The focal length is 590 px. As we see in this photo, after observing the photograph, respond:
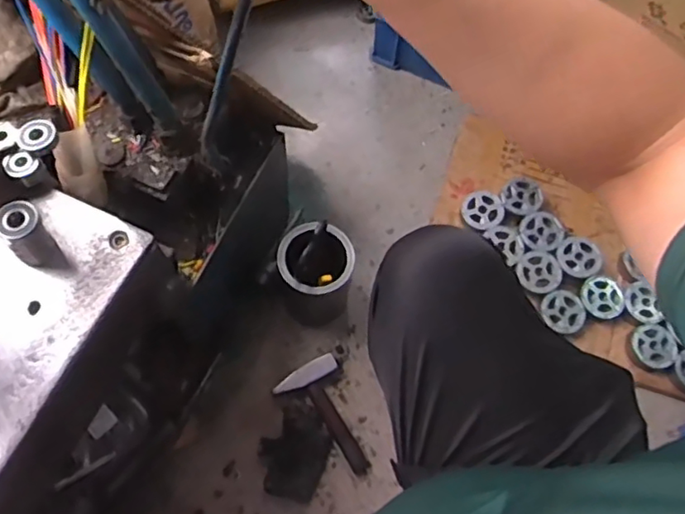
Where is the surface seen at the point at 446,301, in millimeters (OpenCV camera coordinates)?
(101, 44, 572)

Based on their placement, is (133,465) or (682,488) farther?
(133,465)

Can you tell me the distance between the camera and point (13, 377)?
0.548 m

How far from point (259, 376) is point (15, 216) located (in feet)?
1.783

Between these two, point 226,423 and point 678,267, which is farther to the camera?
point 226,423

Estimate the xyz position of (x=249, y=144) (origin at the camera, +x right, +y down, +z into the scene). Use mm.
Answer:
(-137, -165, 863)

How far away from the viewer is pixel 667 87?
0.356 metres

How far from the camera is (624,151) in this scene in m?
0.372

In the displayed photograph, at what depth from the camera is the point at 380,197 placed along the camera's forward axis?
3.921 feet

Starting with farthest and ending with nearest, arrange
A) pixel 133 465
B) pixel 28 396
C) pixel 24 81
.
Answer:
pixel 133 465 → pixel 24 81 → pixel 28 396

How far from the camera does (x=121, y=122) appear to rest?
2.508ft

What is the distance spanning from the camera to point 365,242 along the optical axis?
114.3 cm

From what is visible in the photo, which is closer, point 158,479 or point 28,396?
point 28,396

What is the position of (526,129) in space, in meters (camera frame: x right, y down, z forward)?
(0.125, -0.087, 0.402)

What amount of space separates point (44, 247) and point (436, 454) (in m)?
0.455

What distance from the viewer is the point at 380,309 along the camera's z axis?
0.611 metres

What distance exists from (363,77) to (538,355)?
854 mm

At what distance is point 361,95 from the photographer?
1284 millimetres

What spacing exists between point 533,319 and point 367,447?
19.20 inches

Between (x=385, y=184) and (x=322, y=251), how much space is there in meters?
0.370

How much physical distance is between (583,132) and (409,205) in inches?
31.47

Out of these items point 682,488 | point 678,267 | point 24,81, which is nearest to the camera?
point 682,488

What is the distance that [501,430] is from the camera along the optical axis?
56.8 cm
